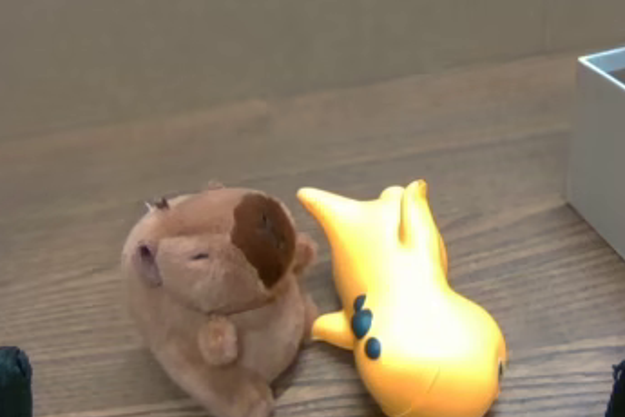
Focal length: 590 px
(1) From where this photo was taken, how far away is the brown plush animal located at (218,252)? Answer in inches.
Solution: about 9.7 inches
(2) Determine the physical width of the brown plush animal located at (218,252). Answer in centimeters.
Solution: about 9.7 centimeters
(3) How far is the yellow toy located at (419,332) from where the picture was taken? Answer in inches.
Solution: about 9.4 inches
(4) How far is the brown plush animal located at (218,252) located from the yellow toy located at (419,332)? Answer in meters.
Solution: about 0.089 meters
